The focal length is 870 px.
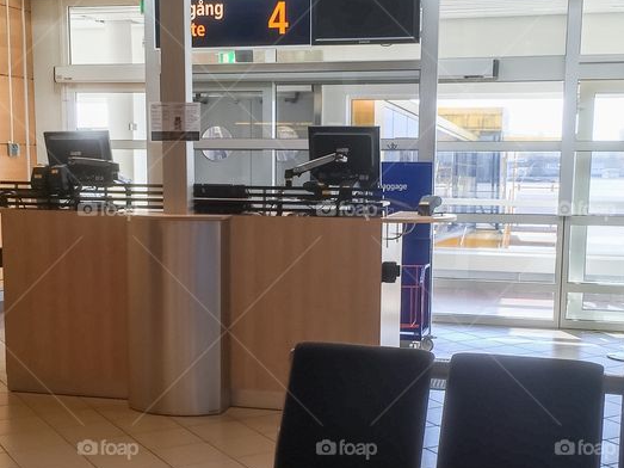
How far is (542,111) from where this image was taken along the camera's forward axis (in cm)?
744

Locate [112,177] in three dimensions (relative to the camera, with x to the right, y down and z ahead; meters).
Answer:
(-1.27, -0.36, 5.61)

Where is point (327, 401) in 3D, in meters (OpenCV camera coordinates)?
(0.05, 0.55, 2.84)

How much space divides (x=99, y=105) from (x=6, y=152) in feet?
3.36

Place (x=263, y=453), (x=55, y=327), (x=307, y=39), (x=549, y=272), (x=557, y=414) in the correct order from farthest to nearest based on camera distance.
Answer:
(x=549, y=272) → (x=307, y=39) → (x=55, y=327) → (x=263, y=453) → (x=557, y=414)

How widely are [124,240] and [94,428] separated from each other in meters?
1.14

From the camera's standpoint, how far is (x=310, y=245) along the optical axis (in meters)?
4.95

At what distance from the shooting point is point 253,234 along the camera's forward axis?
16.5 ft

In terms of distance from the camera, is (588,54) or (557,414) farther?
(588,54)

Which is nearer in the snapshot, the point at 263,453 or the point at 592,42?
the point at 263,453

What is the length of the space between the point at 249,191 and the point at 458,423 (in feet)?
9.06

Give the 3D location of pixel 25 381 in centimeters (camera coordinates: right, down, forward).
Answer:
(-179, 92, 543)

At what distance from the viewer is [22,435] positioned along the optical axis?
4.58 meters

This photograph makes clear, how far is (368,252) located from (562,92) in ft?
11.0

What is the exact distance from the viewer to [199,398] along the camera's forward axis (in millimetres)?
4917

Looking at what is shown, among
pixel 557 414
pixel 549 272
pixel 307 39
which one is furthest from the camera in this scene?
pixel 549 272

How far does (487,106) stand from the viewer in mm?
7555

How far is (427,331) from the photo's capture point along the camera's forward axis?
669 cm

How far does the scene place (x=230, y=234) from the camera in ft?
16.6

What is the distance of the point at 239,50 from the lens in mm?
7915

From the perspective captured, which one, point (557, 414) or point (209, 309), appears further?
point (209, 309)

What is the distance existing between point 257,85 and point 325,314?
3.72 meters

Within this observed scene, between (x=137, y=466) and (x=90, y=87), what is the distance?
5443mm
